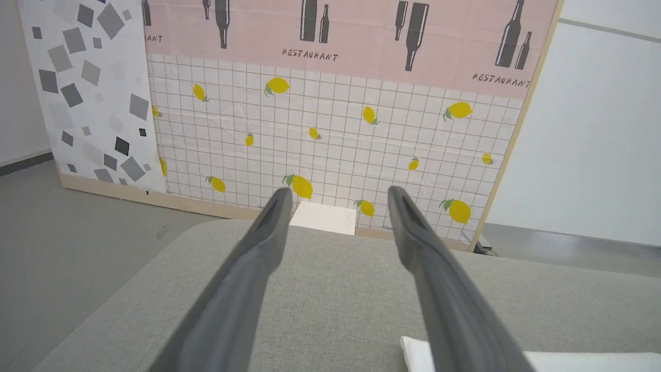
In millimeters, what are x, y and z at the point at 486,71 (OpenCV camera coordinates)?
(481, -322, 760)

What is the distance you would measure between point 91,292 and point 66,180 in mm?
758

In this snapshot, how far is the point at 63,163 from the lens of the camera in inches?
43.50

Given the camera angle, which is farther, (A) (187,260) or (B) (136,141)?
(B) (136,141)

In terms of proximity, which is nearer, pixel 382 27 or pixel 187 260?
pixel 187 260

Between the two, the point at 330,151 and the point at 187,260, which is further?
the point at 330,151

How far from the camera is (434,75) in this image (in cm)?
78.3

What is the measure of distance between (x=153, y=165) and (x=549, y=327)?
1.266 meters

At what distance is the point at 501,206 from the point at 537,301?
0.879 m

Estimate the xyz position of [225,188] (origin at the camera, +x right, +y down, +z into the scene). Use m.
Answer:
(-0.419, 0.048, 1.035)

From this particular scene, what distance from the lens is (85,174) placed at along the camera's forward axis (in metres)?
1.114

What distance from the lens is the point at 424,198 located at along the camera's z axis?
0.934m

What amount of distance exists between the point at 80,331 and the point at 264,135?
743mm

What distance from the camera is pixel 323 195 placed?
988 mm

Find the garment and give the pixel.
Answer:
(568, 362)

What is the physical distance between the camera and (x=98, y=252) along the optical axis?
86.6 centimetres

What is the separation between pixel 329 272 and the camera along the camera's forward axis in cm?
37.5

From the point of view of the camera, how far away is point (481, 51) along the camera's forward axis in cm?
74.3
